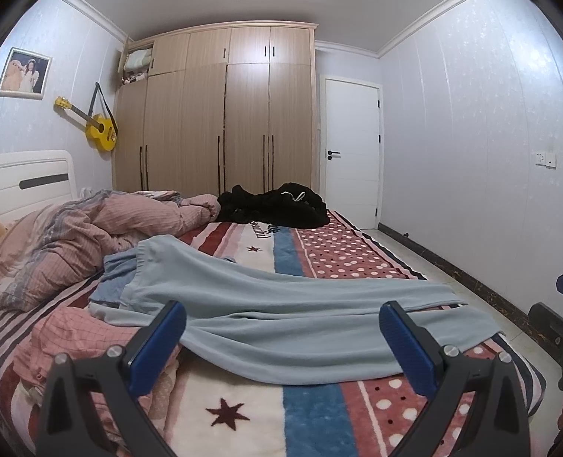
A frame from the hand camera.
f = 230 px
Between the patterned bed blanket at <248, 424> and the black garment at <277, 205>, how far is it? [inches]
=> 38.0 inches
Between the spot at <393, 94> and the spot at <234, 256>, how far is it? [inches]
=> 110.2 inches
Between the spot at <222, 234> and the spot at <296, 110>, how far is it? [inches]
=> 62.5 inches
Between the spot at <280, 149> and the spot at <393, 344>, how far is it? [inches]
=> 84.8 inches
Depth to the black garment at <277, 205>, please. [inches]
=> 43.2 inches
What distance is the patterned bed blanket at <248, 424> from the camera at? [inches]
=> 7.7 inches
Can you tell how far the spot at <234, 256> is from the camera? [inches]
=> 29.2 inches
